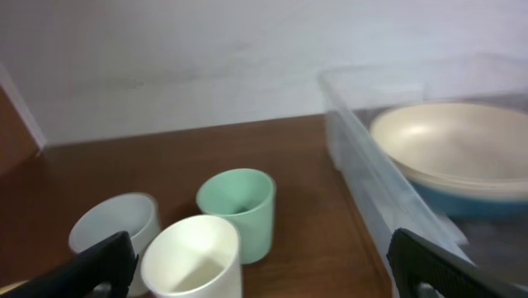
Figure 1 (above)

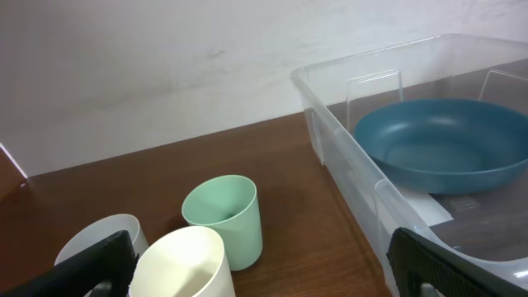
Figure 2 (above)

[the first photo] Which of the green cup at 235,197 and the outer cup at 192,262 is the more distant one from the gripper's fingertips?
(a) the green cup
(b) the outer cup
(a)

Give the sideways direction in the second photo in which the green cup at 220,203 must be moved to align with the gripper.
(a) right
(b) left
(a)

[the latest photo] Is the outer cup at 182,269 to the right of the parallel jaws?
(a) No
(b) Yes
(a)

